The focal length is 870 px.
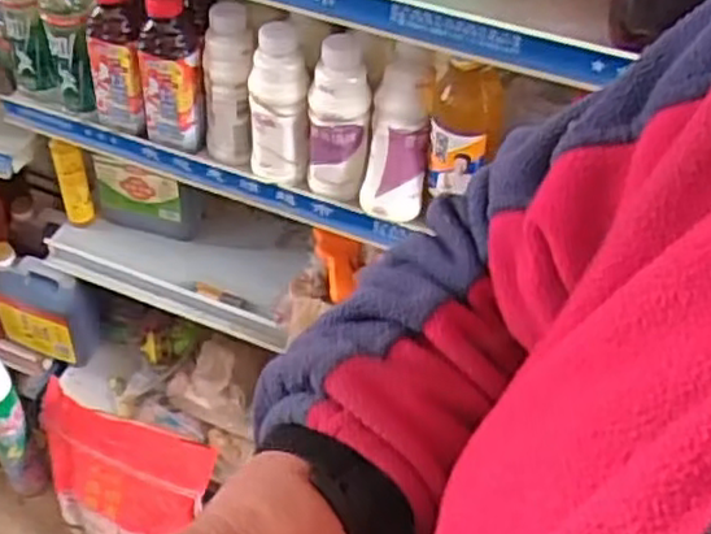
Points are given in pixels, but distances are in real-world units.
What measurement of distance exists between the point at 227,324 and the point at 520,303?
0.89m

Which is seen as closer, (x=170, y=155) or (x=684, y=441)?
(x=684, y=441)

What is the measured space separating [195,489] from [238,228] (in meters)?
0.37

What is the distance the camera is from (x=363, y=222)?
37.26 inches

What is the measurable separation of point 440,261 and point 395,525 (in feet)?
0.37

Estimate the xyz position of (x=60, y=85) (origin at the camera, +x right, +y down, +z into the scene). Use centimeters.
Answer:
(-35.6, -21.8, 99.8)

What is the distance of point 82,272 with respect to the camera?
4.041 feet

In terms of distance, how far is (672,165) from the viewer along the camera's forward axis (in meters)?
0.27

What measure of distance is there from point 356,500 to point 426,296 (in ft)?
0.28

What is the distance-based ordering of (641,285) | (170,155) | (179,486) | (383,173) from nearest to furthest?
1. (641,285)
2. (383,173)
3. (170,155)
4. (179,486)

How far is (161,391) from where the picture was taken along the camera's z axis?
137.6 centimetres

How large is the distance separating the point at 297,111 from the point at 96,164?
40.1 cm

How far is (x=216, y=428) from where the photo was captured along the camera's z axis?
1342 mm

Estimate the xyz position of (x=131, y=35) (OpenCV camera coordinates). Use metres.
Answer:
(-0.249, -0.257, 0.928)

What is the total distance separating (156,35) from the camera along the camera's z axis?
0.91m

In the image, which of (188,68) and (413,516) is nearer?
(413,516)

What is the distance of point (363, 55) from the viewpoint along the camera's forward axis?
0.86 m

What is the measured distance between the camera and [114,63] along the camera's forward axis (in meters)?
0.94

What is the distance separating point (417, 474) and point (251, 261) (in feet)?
3.07

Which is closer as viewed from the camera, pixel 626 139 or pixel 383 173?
pixel 626 139

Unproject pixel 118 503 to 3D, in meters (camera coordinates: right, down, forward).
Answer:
(-0.342, 0.338, 1.243)

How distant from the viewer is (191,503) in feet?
4.06

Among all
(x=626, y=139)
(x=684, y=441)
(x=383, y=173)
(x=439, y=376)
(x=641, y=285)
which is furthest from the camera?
(x=383, y=173)
